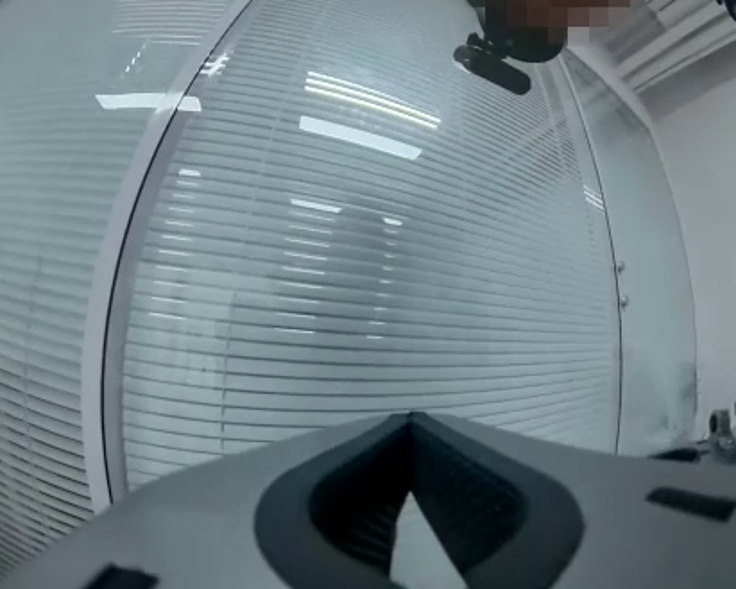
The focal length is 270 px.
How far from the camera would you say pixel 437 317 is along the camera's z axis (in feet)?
1.355

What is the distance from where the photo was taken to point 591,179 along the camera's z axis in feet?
2.049

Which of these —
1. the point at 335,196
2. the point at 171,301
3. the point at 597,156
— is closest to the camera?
the point at 171,301

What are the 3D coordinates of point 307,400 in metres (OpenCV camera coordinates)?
(-0.083, 0.141, 0.351)

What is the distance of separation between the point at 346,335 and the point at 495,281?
283 millimetres

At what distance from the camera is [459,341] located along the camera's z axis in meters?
0.419

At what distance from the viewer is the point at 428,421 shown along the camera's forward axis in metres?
0.098

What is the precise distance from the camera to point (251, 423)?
32.9 centimetres

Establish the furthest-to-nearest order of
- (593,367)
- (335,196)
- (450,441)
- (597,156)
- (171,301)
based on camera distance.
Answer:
(597,156)
(593,367)
(335,196)
(171,301)
(450,441)

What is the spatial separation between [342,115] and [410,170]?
0.498 ft

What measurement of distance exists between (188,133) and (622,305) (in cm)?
107.5

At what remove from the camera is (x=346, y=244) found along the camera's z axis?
0.387 metres

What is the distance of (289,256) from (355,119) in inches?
10.52

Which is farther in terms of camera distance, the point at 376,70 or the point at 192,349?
the point at 376,70

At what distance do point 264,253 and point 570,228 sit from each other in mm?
675

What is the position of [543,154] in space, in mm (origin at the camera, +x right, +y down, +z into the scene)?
(444, -364, 558)

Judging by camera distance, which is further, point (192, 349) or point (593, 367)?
point (593, 367)

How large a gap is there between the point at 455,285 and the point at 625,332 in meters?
0.636

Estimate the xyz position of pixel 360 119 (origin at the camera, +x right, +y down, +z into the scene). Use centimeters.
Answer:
(-1.9, -30.3, 41.9)

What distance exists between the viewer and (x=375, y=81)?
0.439m

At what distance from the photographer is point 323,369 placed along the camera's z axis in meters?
0.361

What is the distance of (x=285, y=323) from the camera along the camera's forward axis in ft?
1.162

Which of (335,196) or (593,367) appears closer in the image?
(335,196)
